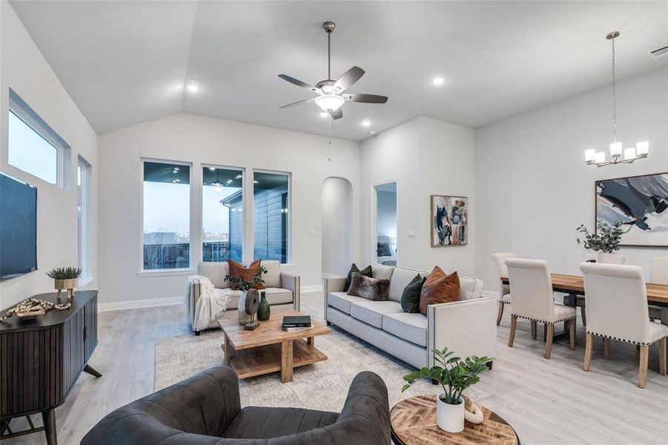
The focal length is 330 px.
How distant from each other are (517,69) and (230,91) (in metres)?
3.96

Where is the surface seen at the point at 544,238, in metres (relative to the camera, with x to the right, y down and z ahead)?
(3.45, 0.26, 5.37)

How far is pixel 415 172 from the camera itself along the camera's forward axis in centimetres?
601

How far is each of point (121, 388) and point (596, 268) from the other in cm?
424

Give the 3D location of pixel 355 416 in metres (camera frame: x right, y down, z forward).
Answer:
(0.07, 0.61, 1.04)

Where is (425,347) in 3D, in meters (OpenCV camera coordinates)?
(0.79, 1.07, 2.82)

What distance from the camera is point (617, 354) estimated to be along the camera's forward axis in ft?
11.3

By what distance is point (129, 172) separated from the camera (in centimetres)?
545

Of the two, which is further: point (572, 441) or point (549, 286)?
point (549, 286)

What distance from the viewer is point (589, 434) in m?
2.10

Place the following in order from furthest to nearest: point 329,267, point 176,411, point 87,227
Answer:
point 329,267, point 87,227, point 176,411

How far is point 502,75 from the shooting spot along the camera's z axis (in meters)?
4.34

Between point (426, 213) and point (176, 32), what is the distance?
15.0 ft

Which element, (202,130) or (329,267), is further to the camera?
(329,267)

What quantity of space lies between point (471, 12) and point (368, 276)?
3.10m

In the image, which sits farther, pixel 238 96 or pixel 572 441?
pixel 238 96

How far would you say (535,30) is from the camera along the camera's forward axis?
11.0 ft

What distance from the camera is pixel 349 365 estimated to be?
316 cm

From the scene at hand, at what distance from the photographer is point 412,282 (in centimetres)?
358

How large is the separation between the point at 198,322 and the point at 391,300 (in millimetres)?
2371

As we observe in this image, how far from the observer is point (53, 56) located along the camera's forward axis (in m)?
2.95

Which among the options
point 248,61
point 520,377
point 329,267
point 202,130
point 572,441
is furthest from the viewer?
point 329,267

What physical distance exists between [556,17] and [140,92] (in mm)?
4855
